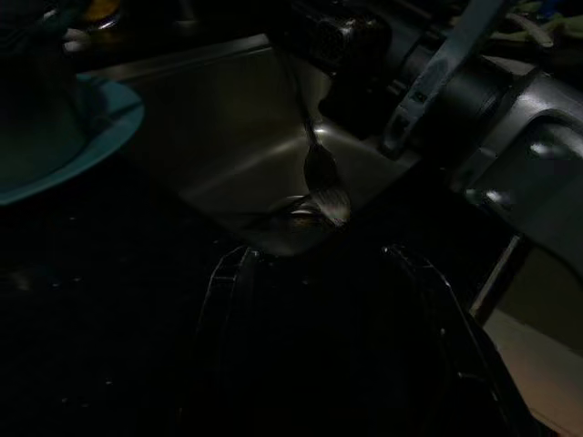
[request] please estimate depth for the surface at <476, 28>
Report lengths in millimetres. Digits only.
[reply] 141
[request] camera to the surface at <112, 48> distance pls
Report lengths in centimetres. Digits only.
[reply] 45.0
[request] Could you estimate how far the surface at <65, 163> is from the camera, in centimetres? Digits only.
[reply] 22.7
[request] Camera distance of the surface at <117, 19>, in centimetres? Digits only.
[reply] 48.4
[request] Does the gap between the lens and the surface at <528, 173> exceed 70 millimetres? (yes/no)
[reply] yes
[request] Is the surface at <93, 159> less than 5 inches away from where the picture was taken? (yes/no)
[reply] no
